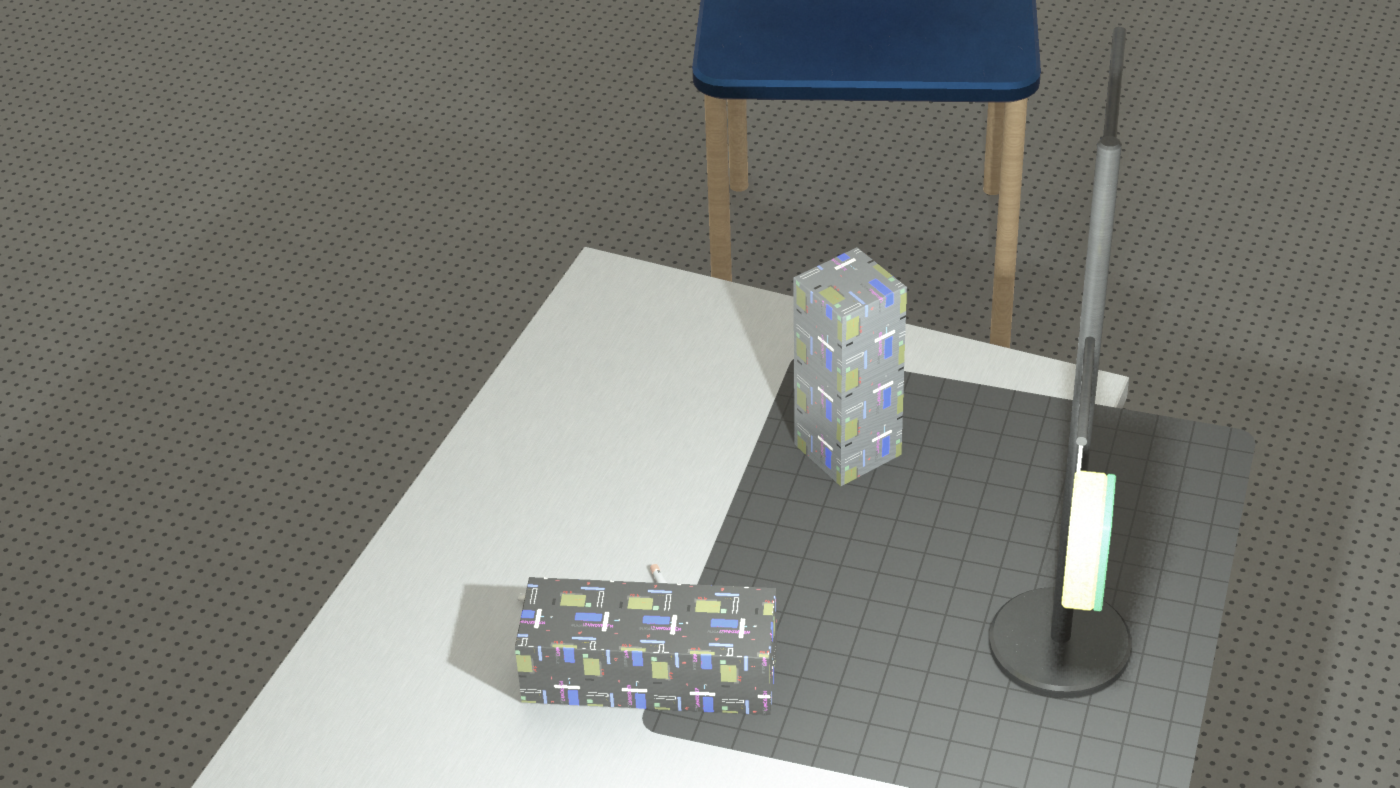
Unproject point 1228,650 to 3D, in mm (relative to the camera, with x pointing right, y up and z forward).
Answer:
(636, -309, 2872)

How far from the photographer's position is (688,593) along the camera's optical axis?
6.431ft

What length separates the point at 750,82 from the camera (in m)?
3.00

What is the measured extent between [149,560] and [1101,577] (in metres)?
1.69

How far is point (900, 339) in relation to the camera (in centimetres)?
208.1

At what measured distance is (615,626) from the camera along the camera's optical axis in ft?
6.35

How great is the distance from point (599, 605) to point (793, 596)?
189mm

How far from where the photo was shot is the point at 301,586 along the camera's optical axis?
118.20 inches

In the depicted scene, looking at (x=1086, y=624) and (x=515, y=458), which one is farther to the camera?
(x=515, y=458)

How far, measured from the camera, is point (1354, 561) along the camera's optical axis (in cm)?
297.5

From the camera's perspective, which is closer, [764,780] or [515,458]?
[764,780]

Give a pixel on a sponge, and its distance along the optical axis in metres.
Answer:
[1088, 540], 1.648 metres

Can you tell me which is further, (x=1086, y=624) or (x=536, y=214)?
(x=536, y=214)

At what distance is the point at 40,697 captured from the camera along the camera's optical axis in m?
2.88

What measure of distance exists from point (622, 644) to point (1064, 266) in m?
1.67

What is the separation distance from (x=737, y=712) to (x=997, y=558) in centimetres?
28.5

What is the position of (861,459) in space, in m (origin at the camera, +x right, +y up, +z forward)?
(0.145, -0.059, 2.144)

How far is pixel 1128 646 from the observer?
197.6 cm
